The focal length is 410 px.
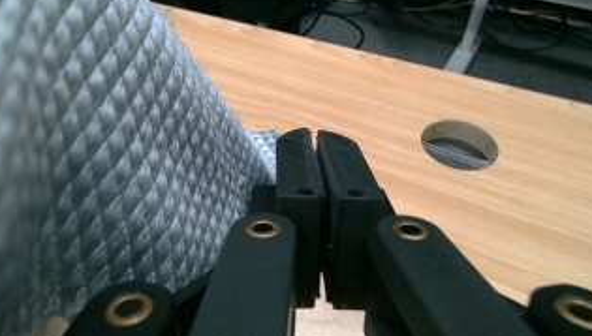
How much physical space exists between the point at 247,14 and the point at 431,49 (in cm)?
70.0

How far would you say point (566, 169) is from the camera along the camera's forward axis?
26.5 cm

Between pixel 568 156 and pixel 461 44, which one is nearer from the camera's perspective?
pixel 568 156

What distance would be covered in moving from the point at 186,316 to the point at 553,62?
5.594ft

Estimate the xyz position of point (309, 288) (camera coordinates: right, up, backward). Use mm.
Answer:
(3, -25, -85)

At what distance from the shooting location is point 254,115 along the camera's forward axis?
1.005 ft

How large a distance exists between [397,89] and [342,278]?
26.6 centimetres

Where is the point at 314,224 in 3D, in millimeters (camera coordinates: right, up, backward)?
(4, -11, -82)

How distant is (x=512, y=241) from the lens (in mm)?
230

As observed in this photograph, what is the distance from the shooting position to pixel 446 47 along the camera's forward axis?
4.997 ft

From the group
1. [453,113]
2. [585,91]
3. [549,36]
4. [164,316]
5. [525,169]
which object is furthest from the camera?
[549,36]

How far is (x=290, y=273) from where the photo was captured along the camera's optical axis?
6.3cm

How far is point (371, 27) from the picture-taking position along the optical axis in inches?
64.84

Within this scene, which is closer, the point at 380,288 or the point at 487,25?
the point at 380,288

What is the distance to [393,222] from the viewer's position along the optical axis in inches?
3.01

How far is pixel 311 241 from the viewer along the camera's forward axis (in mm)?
83

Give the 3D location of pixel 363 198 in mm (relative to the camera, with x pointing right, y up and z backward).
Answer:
(13, -6, -79)

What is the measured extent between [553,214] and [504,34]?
5.199 feet

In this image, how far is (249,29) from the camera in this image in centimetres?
39.5

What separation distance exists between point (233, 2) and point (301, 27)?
30.9 centimetres

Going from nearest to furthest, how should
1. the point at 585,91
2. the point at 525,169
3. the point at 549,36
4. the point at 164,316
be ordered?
the point at 164,316 < the point at 525,169 < the point at 585,91 < the point at 549,36

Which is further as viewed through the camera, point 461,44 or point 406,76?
point 461,44
